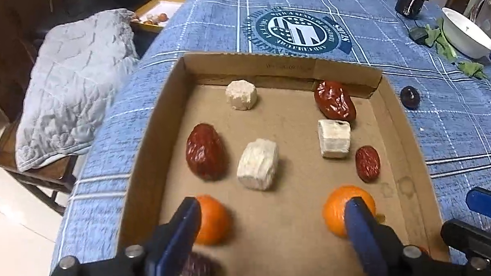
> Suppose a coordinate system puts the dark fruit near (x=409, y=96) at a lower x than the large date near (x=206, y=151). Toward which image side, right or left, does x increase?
left
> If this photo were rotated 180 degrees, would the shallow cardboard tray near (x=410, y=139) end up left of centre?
yes
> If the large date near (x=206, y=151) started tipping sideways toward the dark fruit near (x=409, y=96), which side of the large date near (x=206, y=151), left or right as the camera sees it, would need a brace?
right
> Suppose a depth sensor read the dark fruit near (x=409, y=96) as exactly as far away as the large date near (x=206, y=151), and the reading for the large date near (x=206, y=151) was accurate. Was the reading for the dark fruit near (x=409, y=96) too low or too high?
too low
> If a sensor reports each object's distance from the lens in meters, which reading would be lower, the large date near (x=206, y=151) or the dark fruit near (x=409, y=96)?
the large date
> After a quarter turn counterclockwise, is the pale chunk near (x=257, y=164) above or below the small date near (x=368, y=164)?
below
